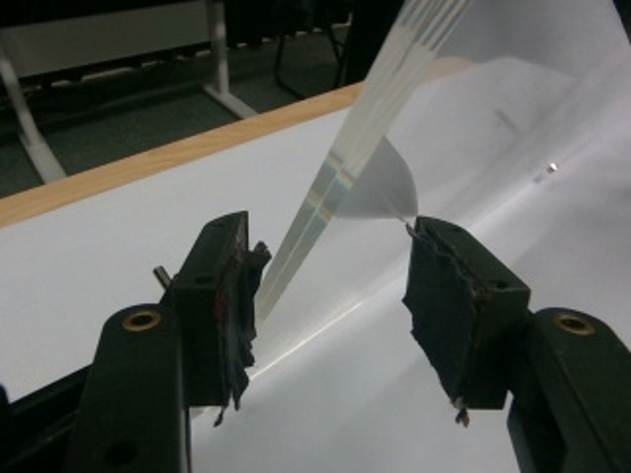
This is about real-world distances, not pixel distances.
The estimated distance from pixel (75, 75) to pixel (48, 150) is 60.3cm.
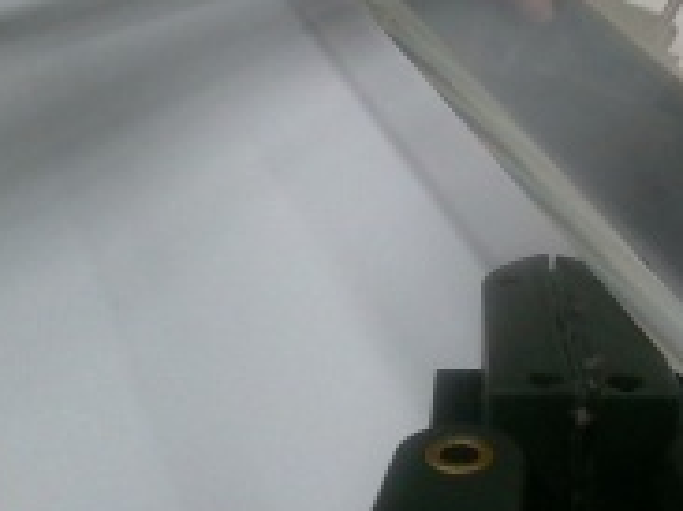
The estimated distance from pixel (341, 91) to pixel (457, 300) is 10.3cm.
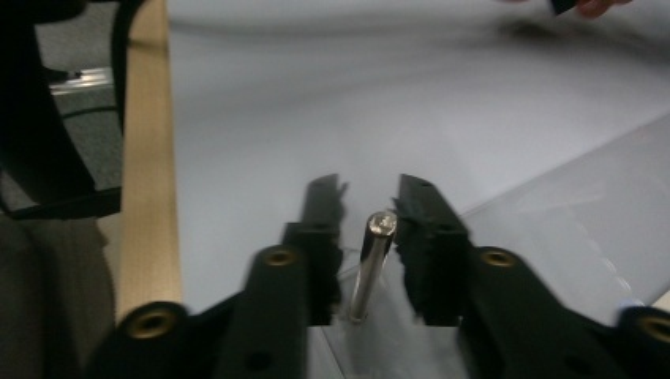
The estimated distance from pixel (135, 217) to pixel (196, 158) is 3.7cm.
